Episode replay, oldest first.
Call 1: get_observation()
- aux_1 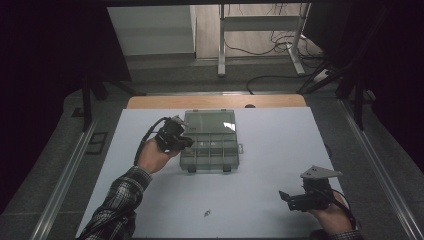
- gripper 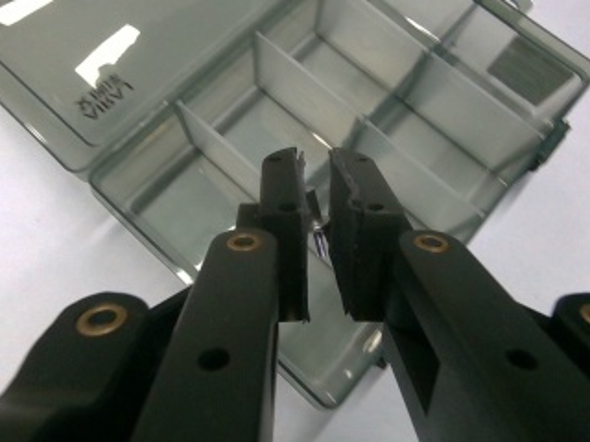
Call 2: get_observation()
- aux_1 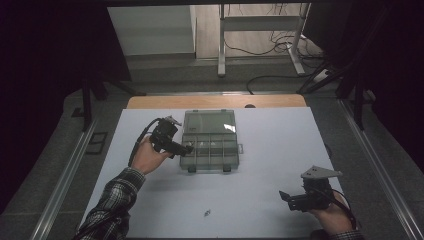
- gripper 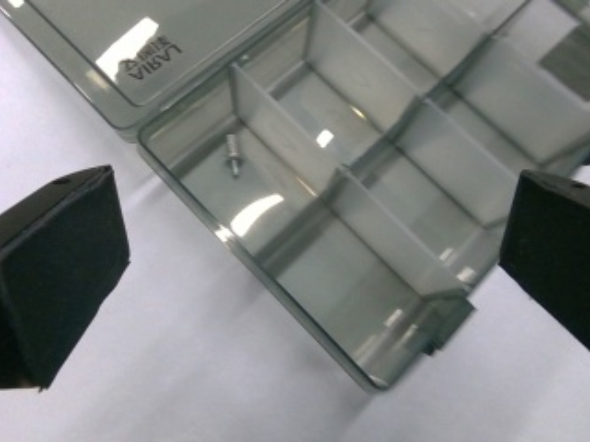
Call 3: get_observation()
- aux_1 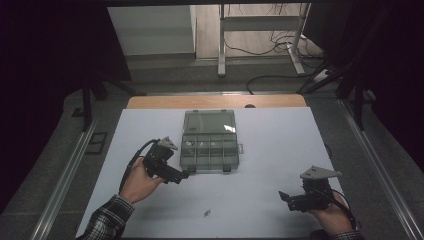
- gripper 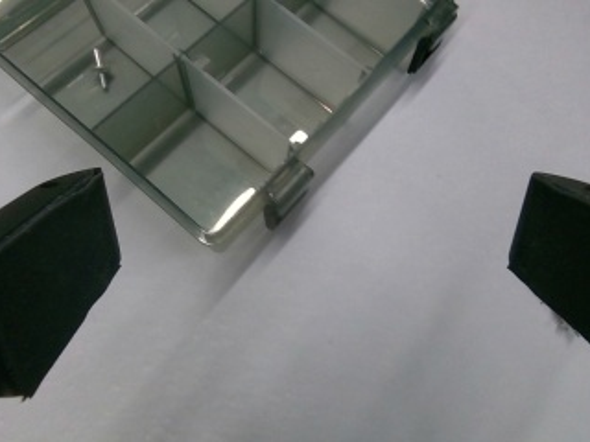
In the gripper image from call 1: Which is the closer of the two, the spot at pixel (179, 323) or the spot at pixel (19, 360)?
the spot at pixel (179, 323)
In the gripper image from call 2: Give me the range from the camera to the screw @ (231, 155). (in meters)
approximately 0.19m
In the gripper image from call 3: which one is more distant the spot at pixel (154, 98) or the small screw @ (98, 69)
the small screw @ (98, 69)
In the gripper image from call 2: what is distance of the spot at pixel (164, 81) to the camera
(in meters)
approximately 0.18m
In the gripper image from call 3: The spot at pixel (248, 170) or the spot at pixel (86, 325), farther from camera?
the spot at pixel (248, 170)
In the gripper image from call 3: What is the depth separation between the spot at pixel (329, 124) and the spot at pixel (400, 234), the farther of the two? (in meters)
approximately 0.03m
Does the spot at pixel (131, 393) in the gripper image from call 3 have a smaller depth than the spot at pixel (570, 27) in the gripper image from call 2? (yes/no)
yes
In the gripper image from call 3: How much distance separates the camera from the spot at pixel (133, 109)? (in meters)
approximately 0.16m
